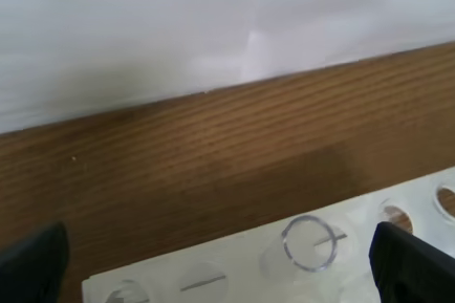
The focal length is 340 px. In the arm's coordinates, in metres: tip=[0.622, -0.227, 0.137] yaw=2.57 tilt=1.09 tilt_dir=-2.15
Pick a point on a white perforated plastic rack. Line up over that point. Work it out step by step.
White perforated plastic rack: pixel (250, 256)
Spot straight below the gripper: (214, 277)
Gap right in the image: about 0.014 m
Gap up in the image: about 0.009 m
Image right, in the arm's axes = (cos(yaw), sin(yaw)) = (cos(2.57), sin(2.57)) = (-0.841, 0.541)
Image up, in the arm's axes = (-sin(yaw), cos(yaw)) = (-0.541, -0.841)
Move = gap right * image right + gap up * image up = 0.014 * (-0.841, 0.541) + 0.009 * (-0.541, -0.841) = (-0.017, 0.000) m
Target = tip + move = (0.622, -0.227) + (-0.017, 0.000) = (0.605, -0.227) m
Distance to move = sqrt((-0.017)^2 + 0.000^2) = 0.017 m
Lined up already (within 0.02 m)? 0.017 < 0.02, so yes
